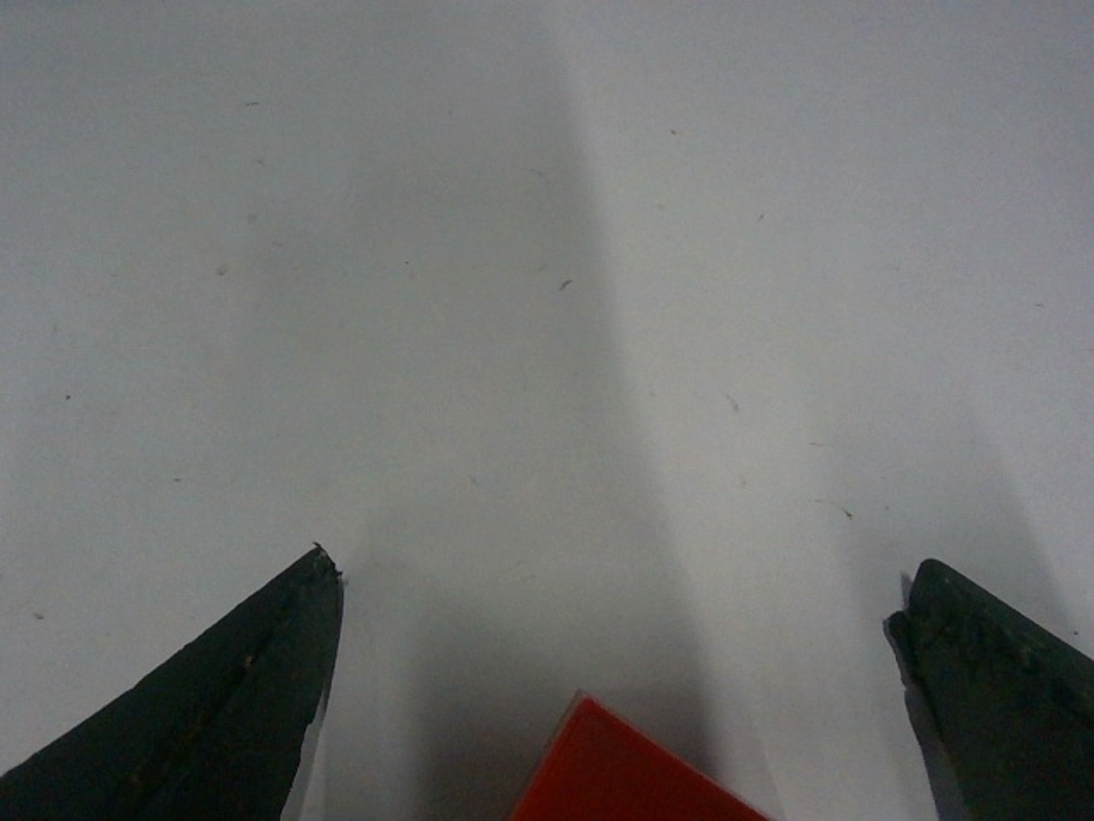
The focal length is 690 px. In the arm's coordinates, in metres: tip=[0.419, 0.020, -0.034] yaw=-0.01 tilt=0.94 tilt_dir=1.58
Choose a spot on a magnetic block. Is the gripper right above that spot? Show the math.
Magnetic block: at (629, 770)
Spot straight below the gripper: (619, 583)
Gap right in the picture ≈ 0.000 m
Gap up in the picture ≈ -0.024 m
Picture right, in the arm's axes = (cos(yaw), sin(yaw)) = (cos(-0.01), sin(-0.01)) = (1.000, -0.010)
Picture up, in the arm's axes = (-sin(yaw), cos(yaw)) = (0.010, 1.000)
Move = gap right × picture right + gap up × picture up = 0.000 × (1.000, -0.010) + (-0.024) × (0.010, 1.000) = (0.000, -0.024) m
Target = tip + move = (0.419, 0.020) + (0.000, -0.024) = (0.419, -0.004) m
Length of the move = √(0.000² + (-0.024)²) = 0.024 m
Lined up (within 0.02 m)? 0.024 ≥ 0.02, so no
